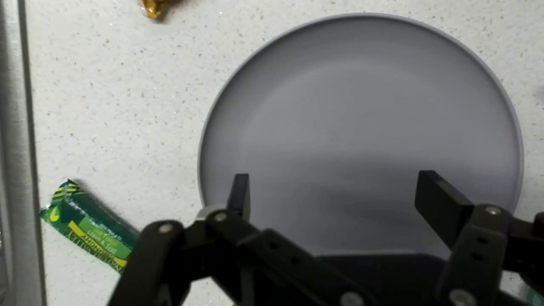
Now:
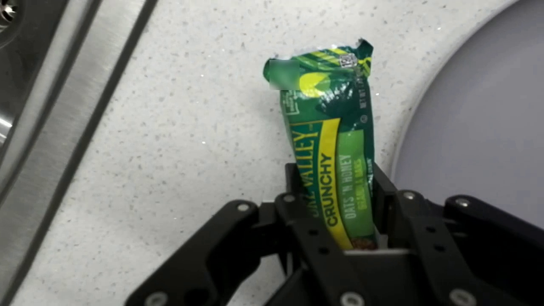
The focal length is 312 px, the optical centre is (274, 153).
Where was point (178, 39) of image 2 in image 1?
[45, 169]
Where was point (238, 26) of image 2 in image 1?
[72, 148]
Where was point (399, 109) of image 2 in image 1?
[190, 161]
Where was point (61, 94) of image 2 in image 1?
[3, 223]
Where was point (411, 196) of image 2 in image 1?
on the gripper
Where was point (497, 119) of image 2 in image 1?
[254, 145]
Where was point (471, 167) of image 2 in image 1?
[254, 181]
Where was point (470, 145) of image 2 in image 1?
[246, 167]
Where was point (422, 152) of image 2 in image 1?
[217, 183]
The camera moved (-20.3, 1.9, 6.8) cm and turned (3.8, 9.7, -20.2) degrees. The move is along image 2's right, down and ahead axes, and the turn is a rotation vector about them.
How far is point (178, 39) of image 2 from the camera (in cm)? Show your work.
Same point in image 1: (45, 169)
Lens distortion: small
With the camera's turn undone = (45, 169) rotated by (-3.8, -9.7, 20.2) degrees = (-40, 91)
Disparity in x = -40 - 178 = -218 px
Pixels from centre = -40 - 274 = -314 px
Depth = (focal length · move right - pixels from centre · move ahead) / disparity = (312 · (-20.3) - (-314) · 6.8) / (-218) = (-6333.6 - (-2135.2)) / (-218) = -4198.4 / (-218) = 19.3 cm
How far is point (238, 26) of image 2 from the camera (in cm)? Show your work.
Same point in image 1: (72, 148)
Lens distortion: small
With the camera's turn undone = (72, 148) rotated by (-3.8, -9.7, 20.2) degrees = (3, 81)
Disparity in x = 3 - 238 = -235 px
Pixels from centre = 3 - 274 = -271 px
Depth = (focal length · move right - pixels from centre · move ahead) / disparity = (312 · (-20.3) - (-271) · 6.8) / (-235) = (-6333.6 - (-1842.8)) / (-235) = -4490.8 / (-235) = 19.1 cm
